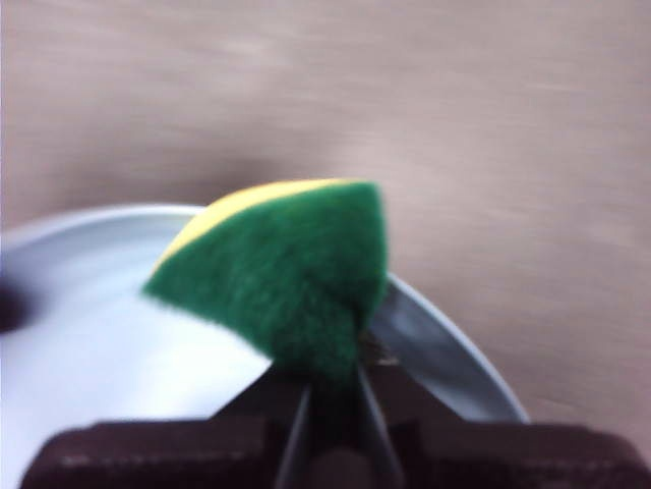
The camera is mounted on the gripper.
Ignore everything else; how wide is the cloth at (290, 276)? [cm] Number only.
4.8
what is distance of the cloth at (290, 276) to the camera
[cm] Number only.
9.9
